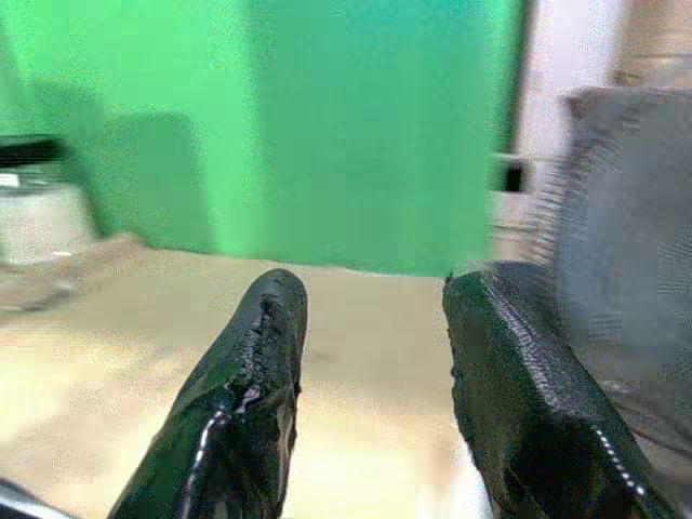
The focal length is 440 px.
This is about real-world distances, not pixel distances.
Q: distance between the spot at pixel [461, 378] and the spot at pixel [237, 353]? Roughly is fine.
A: 2 inches
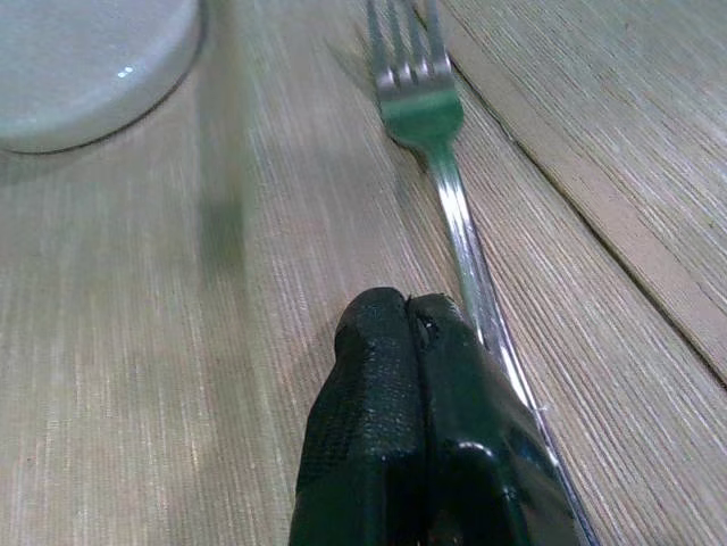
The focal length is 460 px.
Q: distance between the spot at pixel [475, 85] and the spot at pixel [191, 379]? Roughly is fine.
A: 5 inches
